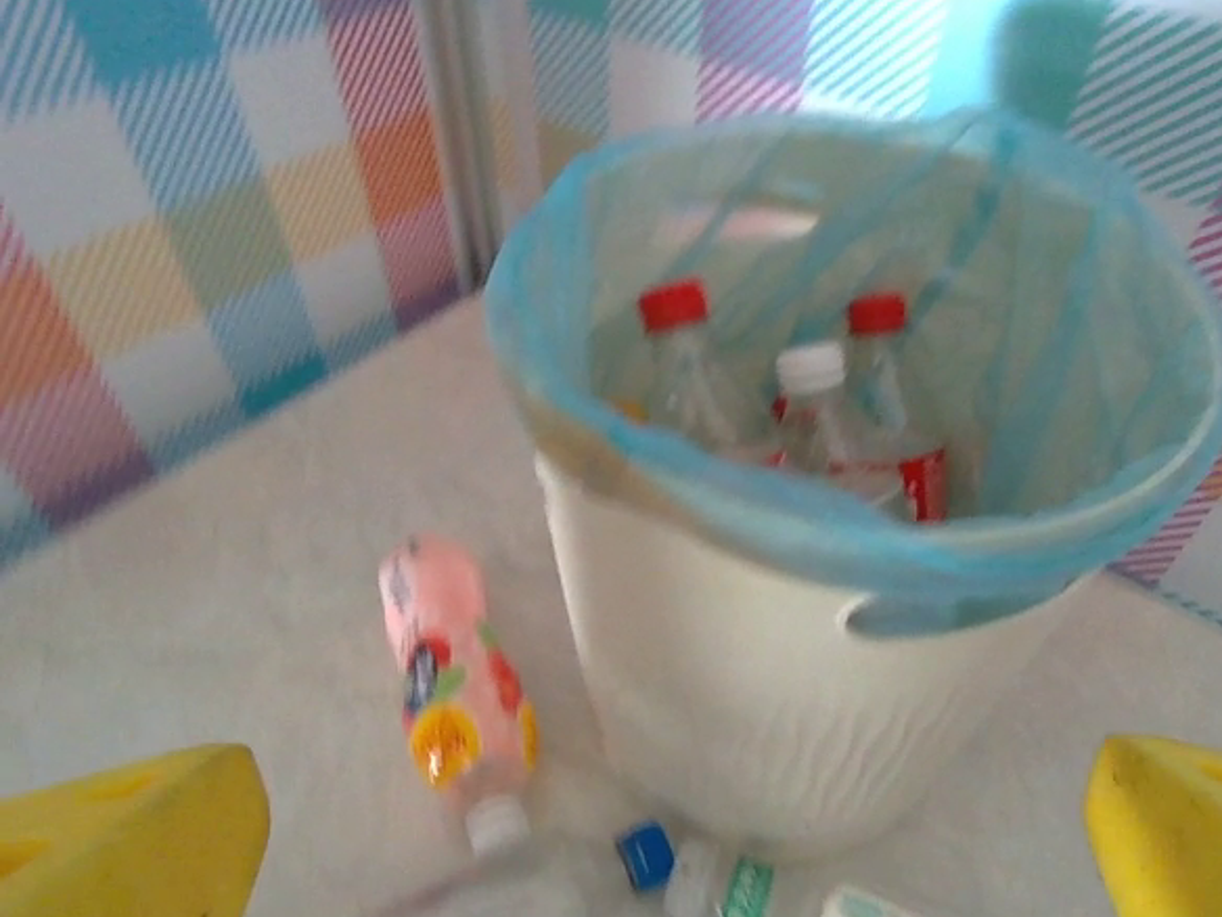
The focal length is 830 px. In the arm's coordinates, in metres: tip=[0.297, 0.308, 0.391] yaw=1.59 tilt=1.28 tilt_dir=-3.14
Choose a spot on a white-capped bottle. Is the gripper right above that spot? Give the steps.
White-capped bottle: at (808, 390)
Where the gripper would land: below the image
Error right in the image ≈ 0.074 m
Error up in the image ≈ 0.269 m
Image right, in the arm's axes = (cos(yaw), sin(yaw)) = (cos(1.59), sin(1.59)) = (-0.019, 1.000)
Image up, in the arm's axes = (-sin(yaw), cos(yaw)) = (-1.000, -0.019)
Move = error right × image right + error up × image up = 0.074 × (-0.019, 1.000) + 0.269 × (-1.000, -0.019) = (-0.270, 0.069) m
New position = tip + move = (0.297, 0.308) + (-0.270, 0.069) = (0.027, 0.377) m
Length of the move = √((-0.270)² + 0.069²) = 0.279 m
Lined up (within 0.02 m)? 0.279 ≥ 0.02, so no
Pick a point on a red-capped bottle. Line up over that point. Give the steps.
Red-capped bottle: at (676, 363)
Where the gripper would land: below the image
Error right in the image ≈ 0.010 m
Error up in the image ≈ 0.256 m
Image right, in the arm's axes = (cos(yaw), sin(yaw)) = (cos(1.59), sin(1.59)) = (-0.019, 1.000)
Image up, in the arm's axes = (-sin(yaw), cos(yaw)) = (-1.000, -0.019)
Move = error right × image right + error up × image up = 0.010 × (-0.019, 1.000) + 0.256 × (-1.000, -0.019) = (-0.256, 0.005) m
New position = tip + move = (0.297, 0.308) + (-0.256, 0.005) = (0.041, 0.313) m
Length of the move = √((-0.256)² + 0.005²) = 0.256 m
Lined up before the move (within 0.02 m)? 0.256 ≥ 0.02, so no
